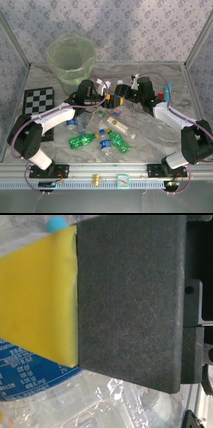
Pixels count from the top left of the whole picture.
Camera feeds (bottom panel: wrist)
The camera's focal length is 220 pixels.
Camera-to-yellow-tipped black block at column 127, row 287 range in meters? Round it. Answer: 0.06 metres
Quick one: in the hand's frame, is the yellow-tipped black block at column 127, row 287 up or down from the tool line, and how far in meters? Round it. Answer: 0.06 metres up
